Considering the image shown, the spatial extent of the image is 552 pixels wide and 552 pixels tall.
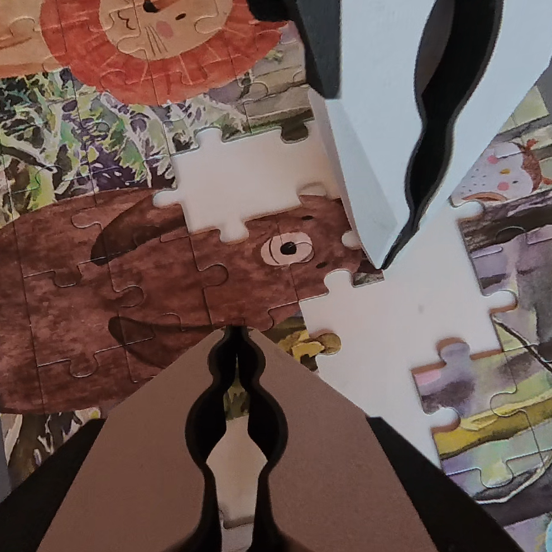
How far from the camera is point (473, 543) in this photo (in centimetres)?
6.5

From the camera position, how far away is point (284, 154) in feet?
0.600

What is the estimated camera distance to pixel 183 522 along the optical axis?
0.214ft

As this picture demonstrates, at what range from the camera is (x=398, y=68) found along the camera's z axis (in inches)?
4.55

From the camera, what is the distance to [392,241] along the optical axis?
14.9 cm

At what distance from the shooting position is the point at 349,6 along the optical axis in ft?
0.345

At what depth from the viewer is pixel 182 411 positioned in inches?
3.64
